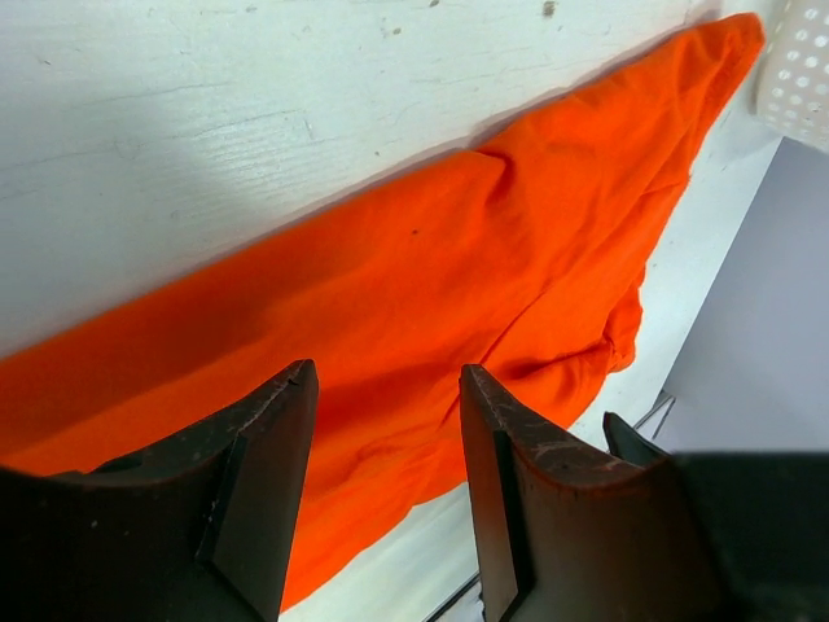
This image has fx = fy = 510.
Question: Does the fabric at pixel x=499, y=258 appear on the left or right relative to the tool tip?
Answer: right

Question: Give the along-axis distance from the fingertip plane to the fabric. Measure in inches. Digits only.
Answer: 2.6

